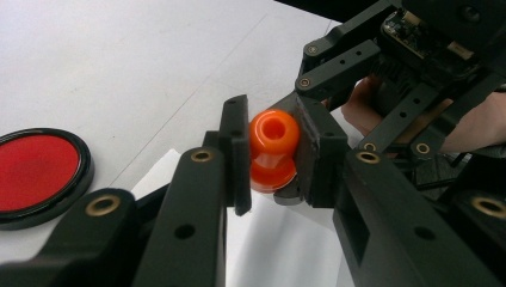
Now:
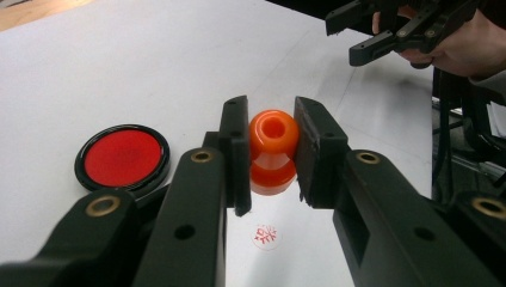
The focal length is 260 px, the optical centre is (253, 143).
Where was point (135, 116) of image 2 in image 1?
[51, 117]
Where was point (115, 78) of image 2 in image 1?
[28, 70]
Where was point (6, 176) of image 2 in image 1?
out of view
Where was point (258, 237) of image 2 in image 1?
hidden
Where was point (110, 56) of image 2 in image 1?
[24, 44]
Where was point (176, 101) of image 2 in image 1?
[106, 97]
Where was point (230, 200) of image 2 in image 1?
on the gripper
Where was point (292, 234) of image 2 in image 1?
[239, 250]
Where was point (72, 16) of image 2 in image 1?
out of view
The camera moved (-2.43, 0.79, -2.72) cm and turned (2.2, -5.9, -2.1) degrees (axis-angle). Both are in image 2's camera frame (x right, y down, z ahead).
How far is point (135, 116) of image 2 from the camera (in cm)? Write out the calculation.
Match in image 1: (51, 117)
Lens distortion: small
Without the rotation = (51, 117) rotated by (-2.2, 5.9, 2.1) degrees = (92, 122)
Parallax in x = 92 - 135 = -43 px
Pixels from centre = 92 - 253 = -161 px
Depth = (focal length * move right - pixels from centre * move ahead) / parallax = (260 * (-2.43) - (-161) * (-2.72)) / (-43) = (-631.8 - 437.92) / (-43) = -1069.72 / (-43) = 24.9 cm
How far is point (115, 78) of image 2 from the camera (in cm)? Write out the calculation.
Match in image 1: (28, 70)
Lens distortion: small
Without the rotation = (28, 70) rotated by (-2.2, 5.9, 2.1) degrees = (75, 79)
Parallax in x = 75 - 115 = -40 px
Pixels from centre = 75 - 253 = -178 px
Depth = (focal length * move right - pixels from centre * move ahead) / parallax = (260 * (-2.43) - (-178) * (-2.72)) / (-40) = (-631.8 - 484.16) / (-40) = -1115.96 / (-40) = 27.9 cm
